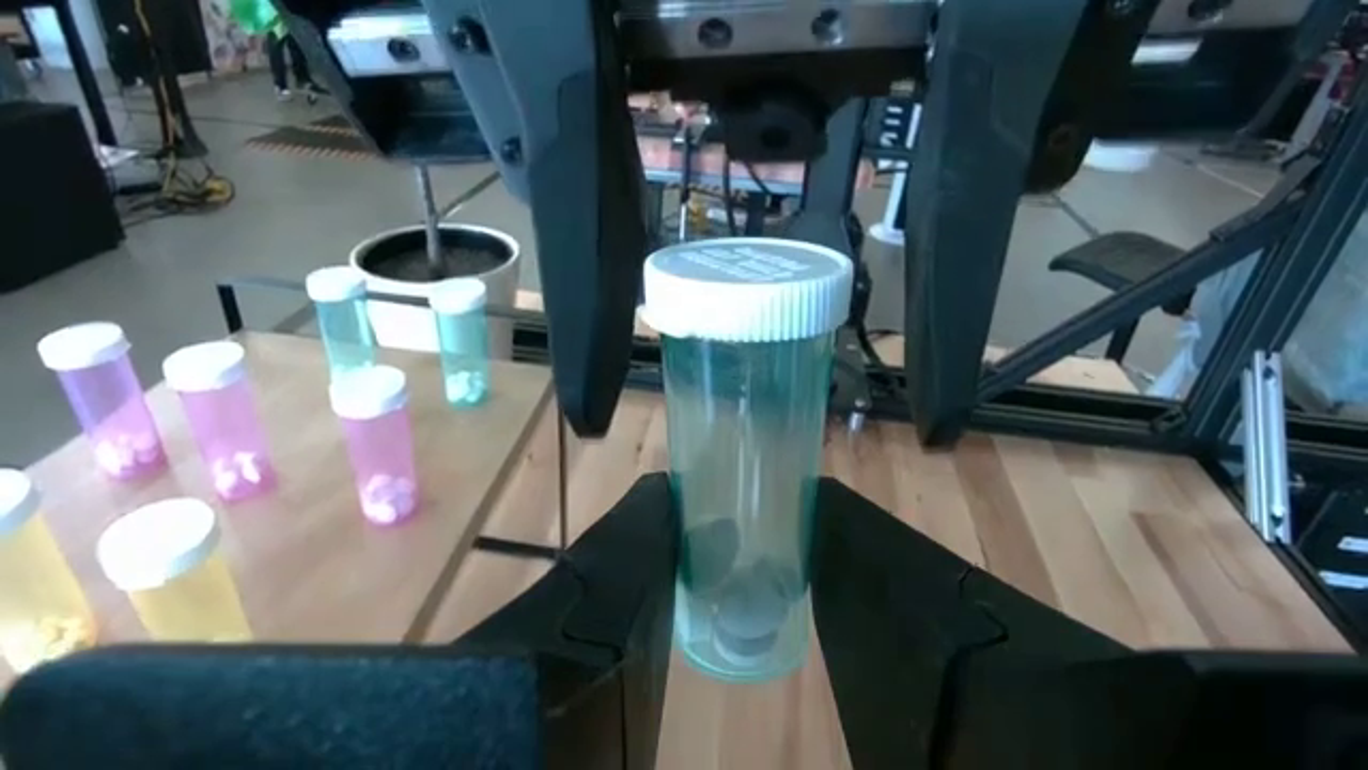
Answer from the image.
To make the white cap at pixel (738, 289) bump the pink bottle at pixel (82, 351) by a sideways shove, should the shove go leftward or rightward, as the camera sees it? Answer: leftward
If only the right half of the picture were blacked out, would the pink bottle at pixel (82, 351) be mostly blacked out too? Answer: no
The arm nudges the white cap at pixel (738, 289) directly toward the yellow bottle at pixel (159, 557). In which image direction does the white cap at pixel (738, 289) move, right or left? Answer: left
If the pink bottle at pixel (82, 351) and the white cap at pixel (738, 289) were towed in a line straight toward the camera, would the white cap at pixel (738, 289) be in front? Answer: yes
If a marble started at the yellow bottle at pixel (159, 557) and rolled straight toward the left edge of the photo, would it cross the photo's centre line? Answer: no
